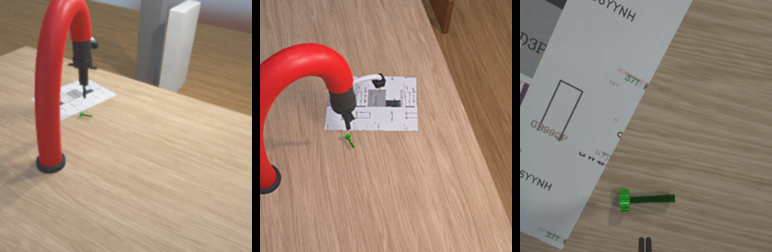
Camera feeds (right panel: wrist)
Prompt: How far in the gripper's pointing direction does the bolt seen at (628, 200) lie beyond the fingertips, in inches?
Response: roughly 2.5 in

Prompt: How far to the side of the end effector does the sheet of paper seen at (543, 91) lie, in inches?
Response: 3.3 in to the left

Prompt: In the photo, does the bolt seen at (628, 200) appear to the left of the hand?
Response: yes

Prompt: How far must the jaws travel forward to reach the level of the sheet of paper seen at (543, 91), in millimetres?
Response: roughly 78 mm

